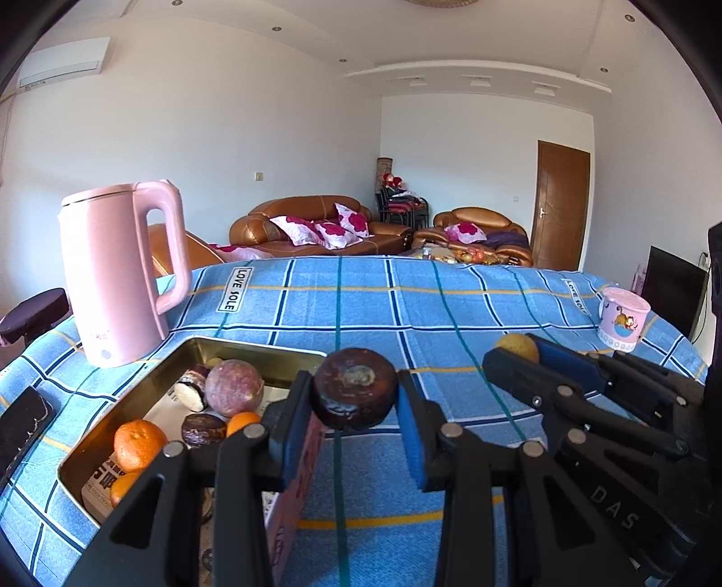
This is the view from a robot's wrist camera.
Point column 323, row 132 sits 3.00 m from the camera.
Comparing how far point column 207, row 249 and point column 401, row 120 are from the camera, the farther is point column 401, row 120.
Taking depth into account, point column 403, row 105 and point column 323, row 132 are 1.80 m apart.
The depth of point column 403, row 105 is 3.65 m.
